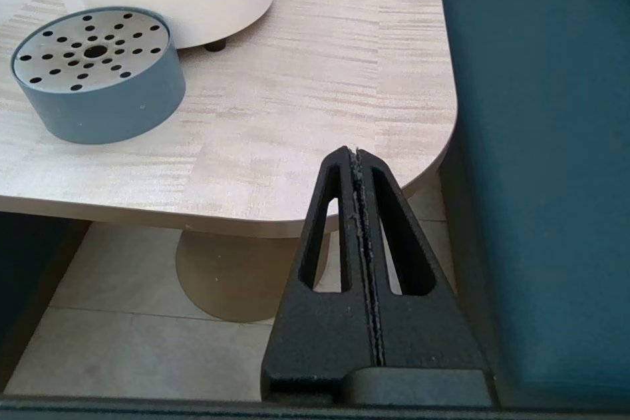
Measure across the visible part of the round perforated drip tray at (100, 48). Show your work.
Actual size ≈ 11.3 cm
Edges: (13, 65), (169, 36)
Size in the image = √((169 − 13)² + (65 − 36)²) = 159 px
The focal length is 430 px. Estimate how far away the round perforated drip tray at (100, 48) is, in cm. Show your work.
Distance = focal length × actual size / size in the image = 430 × 11.3 / 159 = 30.6 cm
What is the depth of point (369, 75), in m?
0.372
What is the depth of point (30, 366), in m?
0.907
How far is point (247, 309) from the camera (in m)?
0.977
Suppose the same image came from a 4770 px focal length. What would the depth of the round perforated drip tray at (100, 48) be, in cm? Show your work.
Distance = focal length × actual size / size in the image = 4770 × 11.3 / 159 = 339.0 cm
